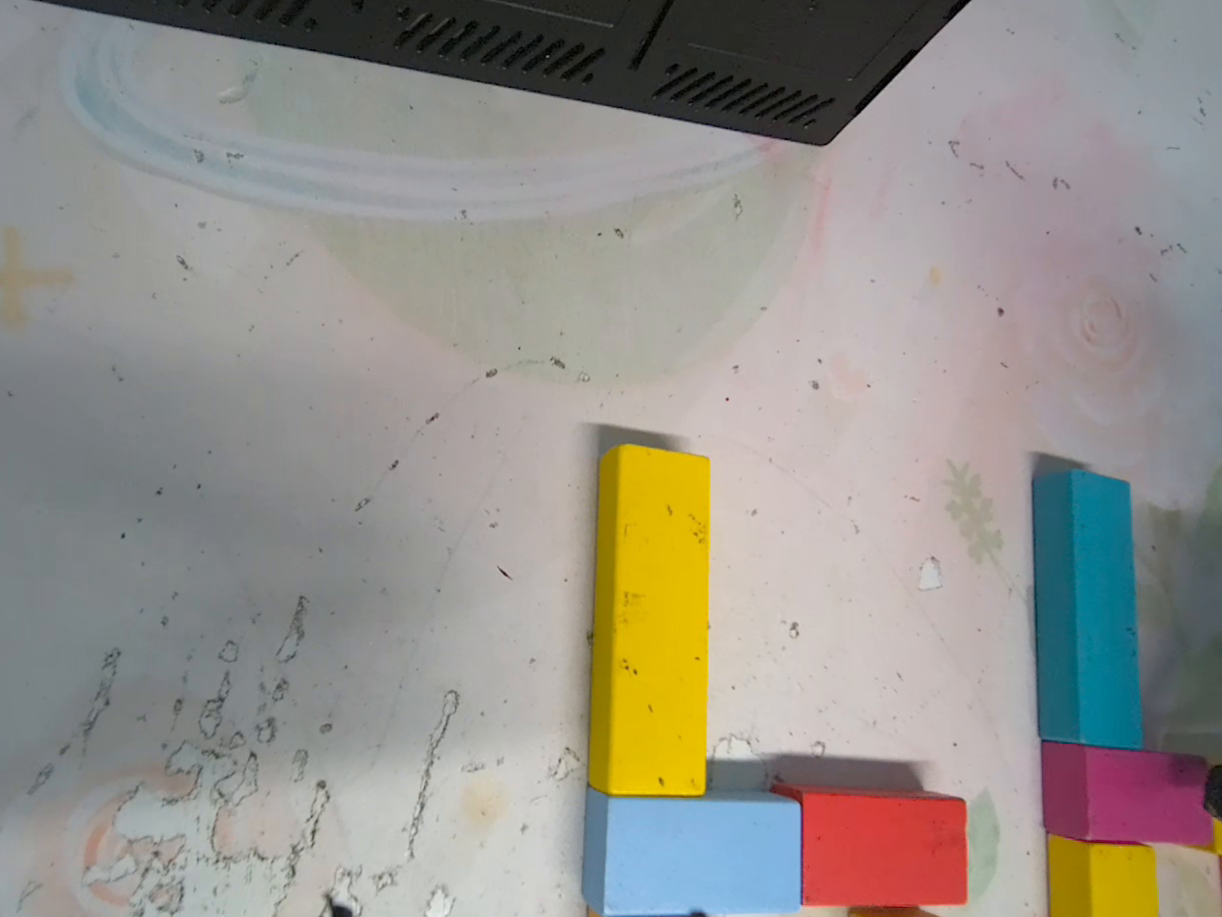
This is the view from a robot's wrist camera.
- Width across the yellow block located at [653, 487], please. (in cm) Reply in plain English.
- The yellow block located at [653, 487] has a width of 3.2 cm.
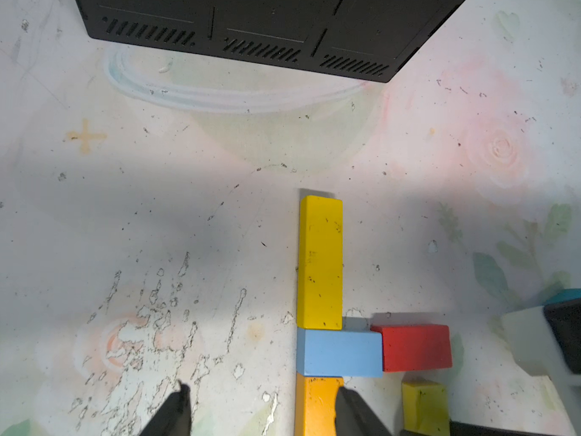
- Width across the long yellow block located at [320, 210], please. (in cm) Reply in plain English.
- The long yellow block located at [320, 210] has a width of 3.2 cm.
